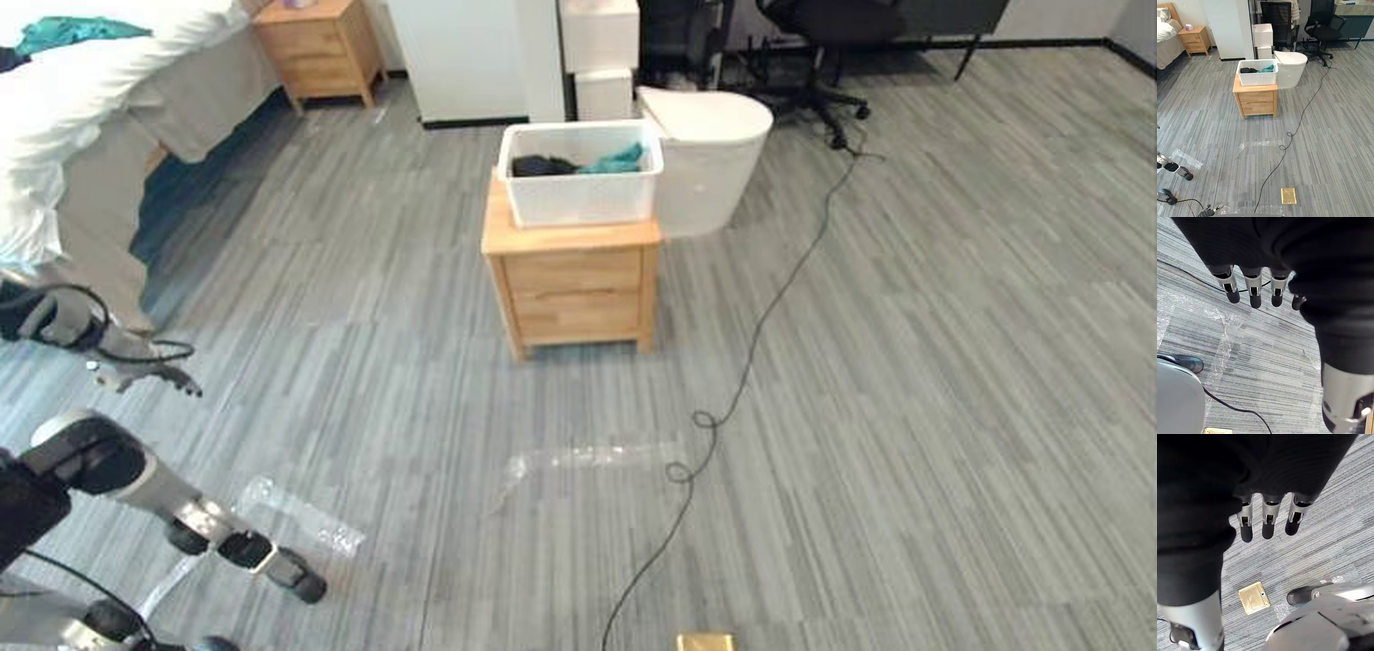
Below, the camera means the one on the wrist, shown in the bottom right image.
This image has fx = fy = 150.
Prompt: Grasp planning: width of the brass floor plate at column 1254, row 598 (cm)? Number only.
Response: 11.3

